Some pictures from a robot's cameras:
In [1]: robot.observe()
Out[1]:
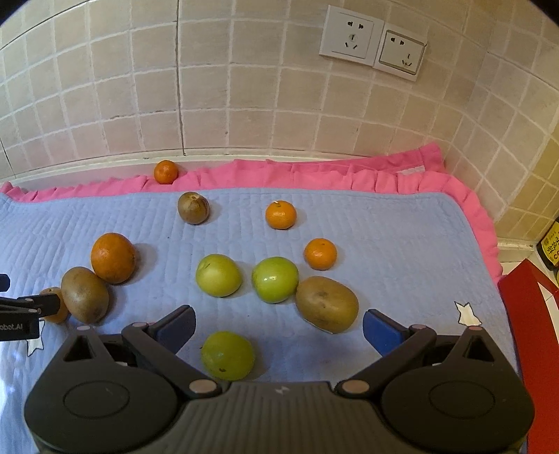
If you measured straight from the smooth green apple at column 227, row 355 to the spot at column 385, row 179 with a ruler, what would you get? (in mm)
Straight line: 393 millimeters.

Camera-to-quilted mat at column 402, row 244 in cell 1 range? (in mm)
Looks like 362 millimeters.

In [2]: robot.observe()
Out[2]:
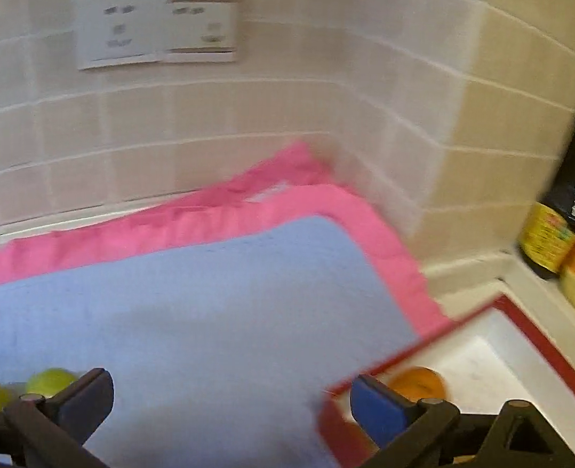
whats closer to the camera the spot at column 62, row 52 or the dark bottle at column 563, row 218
The spot at column 62, row 52 is closest.

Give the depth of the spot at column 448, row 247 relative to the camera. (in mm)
It's about 472 millimeters away.

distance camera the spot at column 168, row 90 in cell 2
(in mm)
413 millimeters or so.

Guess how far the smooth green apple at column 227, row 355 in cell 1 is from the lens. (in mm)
Close to 203 millimeters.

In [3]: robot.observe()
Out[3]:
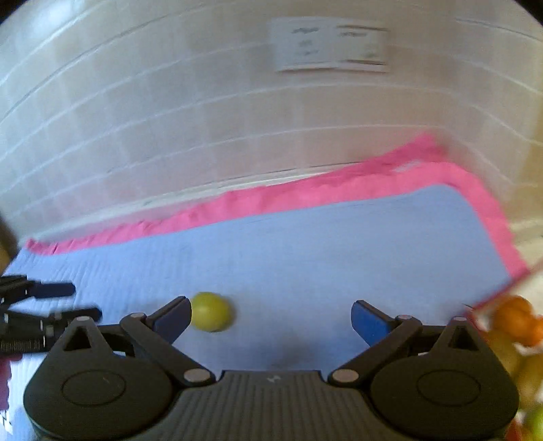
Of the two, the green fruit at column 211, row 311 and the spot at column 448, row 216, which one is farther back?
the spot at column 448, row 216

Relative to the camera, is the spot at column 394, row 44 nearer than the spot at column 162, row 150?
yes

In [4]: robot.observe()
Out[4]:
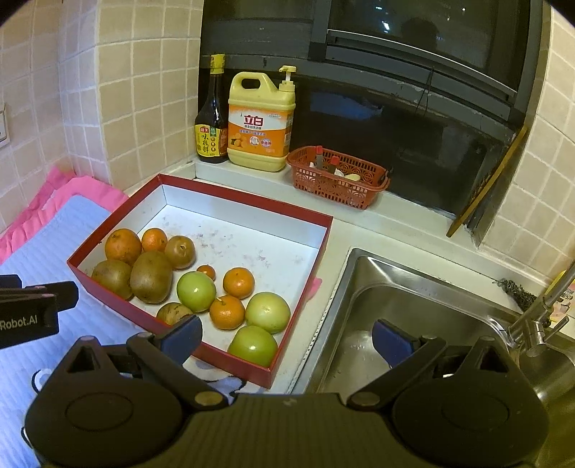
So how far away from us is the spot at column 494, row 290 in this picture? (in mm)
458 millimeters or so.

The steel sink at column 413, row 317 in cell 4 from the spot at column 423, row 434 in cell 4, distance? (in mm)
My estimate is 429 millimeters.

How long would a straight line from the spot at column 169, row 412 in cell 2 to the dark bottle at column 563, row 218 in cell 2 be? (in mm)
Just about 546 millimeters.

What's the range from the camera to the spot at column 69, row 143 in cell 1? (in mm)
It's roughly 339 millimeters from the lens.

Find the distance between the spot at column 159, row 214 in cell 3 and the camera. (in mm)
Maybe 439 millimeters.

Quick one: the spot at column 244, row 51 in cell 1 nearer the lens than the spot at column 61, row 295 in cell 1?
no

